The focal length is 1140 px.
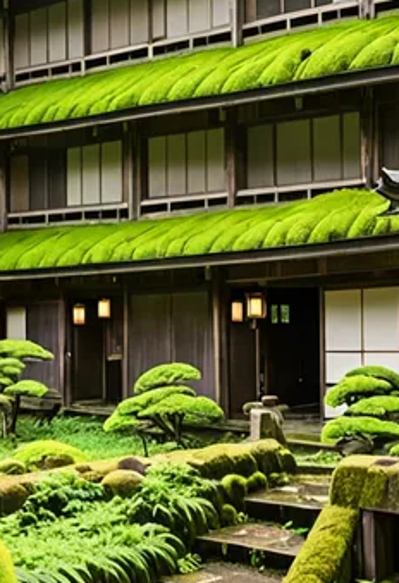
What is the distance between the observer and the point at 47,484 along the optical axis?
34.3 ft

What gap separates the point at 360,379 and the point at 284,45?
6373 millimetres

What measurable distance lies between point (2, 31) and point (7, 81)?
1514 millimetres

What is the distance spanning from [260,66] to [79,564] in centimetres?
1173

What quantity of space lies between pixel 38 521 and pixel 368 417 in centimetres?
594

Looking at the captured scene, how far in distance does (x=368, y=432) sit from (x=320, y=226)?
4.80 metres

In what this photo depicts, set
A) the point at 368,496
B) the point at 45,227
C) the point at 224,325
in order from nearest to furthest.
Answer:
1. the point at 368,496
2. the point at 224,325
3. the point at 45,227

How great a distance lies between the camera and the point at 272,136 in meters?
20.5

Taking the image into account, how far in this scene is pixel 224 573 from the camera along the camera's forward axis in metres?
10.1

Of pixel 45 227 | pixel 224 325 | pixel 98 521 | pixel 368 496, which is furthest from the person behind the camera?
pixel 45 227

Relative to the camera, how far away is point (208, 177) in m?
21.7

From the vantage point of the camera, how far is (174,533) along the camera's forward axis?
10476 millimetres

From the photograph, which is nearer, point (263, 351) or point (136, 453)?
point (136, 453)

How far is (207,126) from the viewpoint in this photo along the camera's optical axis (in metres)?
21.6

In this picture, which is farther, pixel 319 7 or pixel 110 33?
pixel 110 33

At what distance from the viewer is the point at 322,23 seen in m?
19.6

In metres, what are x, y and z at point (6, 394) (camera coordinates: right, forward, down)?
(-3.49, 20.68, 1.85)

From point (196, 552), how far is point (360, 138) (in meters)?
10.2

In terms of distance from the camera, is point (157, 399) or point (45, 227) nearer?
point (157, 399)

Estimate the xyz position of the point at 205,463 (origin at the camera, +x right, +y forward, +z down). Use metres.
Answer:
(0.05, 11.56, 1.69)

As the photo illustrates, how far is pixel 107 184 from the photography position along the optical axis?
2387 cm

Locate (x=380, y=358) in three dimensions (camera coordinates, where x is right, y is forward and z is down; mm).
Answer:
(2898, 18655, 1055)

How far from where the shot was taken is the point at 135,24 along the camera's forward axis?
23.4m
